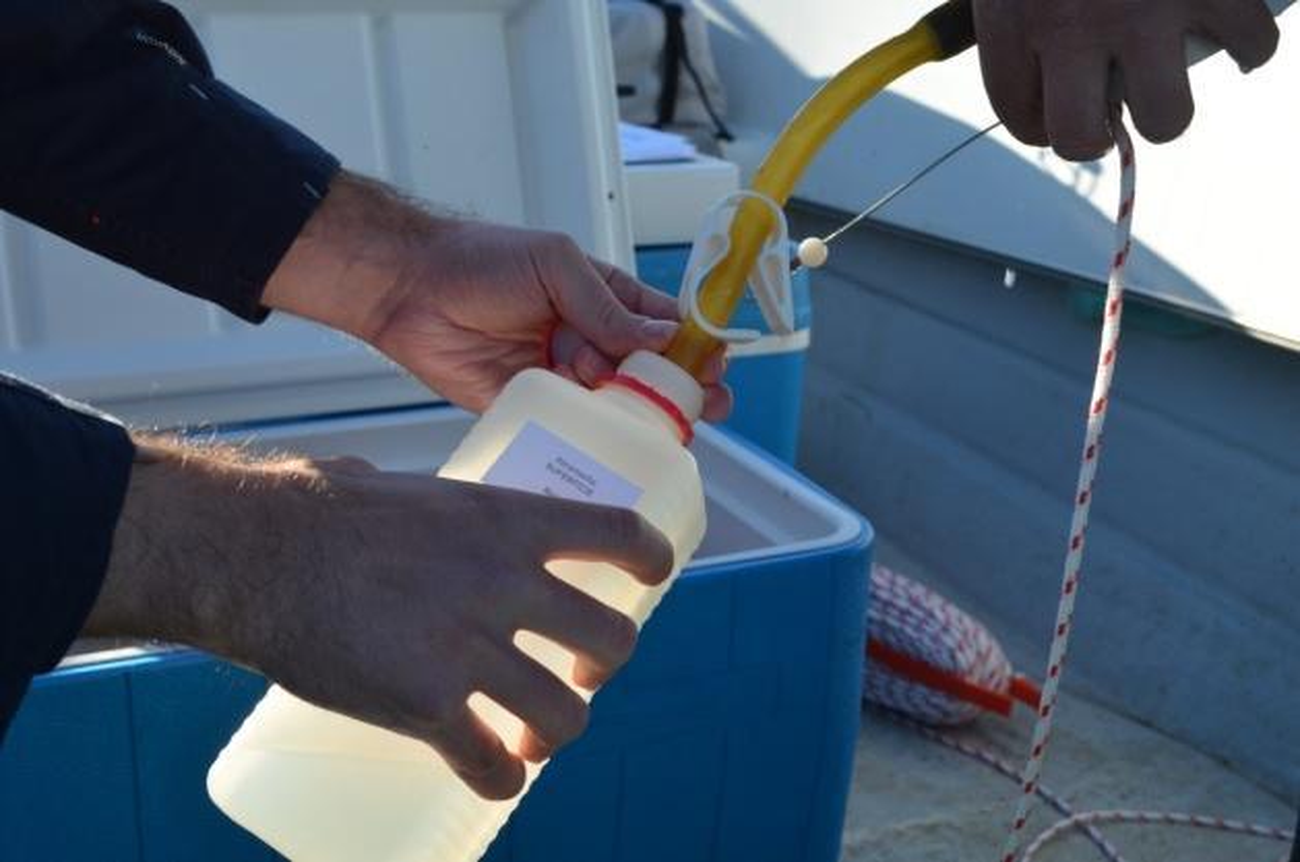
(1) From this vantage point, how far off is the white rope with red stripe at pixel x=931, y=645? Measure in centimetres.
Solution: 195
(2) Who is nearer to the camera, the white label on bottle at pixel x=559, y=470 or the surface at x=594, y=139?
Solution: white label on bottle at pixel x=559, y=470
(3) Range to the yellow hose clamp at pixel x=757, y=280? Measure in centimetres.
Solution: 102
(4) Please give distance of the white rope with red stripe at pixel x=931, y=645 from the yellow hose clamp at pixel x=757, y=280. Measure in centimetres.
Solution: 98
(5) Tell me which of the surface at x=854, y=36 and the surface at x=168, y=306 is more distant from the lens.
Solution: surface at x=854, y=36
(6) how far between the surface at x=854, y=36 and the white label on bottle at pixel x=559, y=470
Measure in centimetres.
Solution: 149
